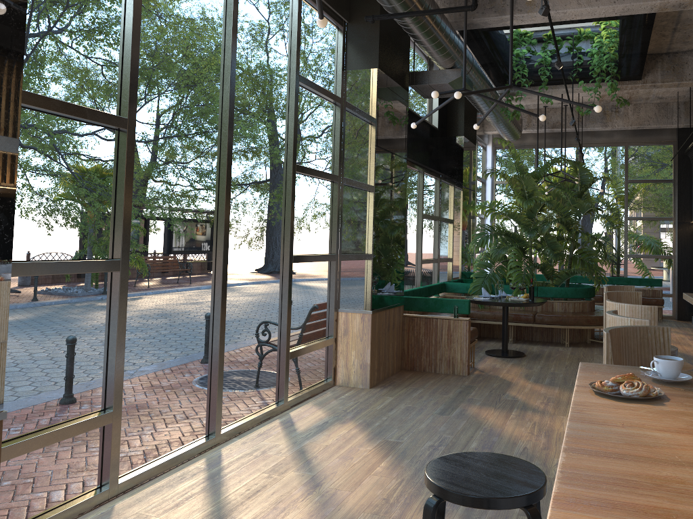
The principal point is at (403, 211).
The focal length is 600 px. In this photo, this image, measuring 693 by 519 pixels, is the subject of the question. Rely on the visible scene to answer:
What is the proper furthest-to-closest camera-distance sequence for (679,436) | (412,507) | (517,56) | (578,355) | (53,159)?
(517,56) → (578,355) → (412,507) → (53,159) → (679,436)

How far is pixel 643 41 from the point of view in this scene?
7.45 meters

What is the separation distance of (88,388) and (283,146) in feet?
8.50

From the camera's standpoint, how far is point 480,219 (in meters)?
13.6

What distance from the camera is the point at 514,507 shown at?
1.86 m

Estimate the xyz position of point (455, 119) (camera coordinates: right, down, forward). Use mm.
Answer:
(867, -1534, 10050)

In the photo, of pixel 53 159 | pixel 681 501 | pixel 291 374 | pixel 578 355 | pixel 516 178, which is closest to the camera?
pixel 681 501

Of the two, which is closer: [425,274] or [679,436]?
[679,436]

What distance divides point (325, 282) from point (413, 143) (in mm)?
2980

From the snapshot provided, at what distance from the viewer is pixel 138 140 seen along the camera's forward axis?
3.62 meters

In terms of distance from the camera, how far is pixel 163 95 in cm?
382

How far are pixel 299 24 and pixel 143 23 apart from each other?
1.93 metres

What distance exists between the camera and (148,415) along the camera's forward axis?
12.2ft

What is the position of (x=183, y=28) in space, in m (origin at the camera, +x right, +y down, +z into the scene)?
(-1.47, -1.22, 4.00)

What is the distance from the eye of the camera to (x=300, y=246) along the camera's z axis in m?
5.57

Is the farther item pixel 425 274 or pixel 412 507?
pixel 425 274

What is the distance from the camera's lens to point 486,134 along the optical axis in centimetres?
1377

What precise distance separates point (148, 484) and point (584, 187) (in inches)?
314

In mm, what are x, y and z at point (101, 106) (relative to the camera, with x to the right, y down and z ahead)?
(-1688, -587, 3350)

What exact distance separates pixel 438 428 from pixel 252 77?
3175mm

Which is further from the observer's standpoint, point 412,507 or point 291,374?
point 291,374

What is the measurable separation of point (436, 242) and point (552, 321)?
229 cm

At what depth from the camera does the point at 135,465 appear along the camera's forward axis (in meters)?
3.62
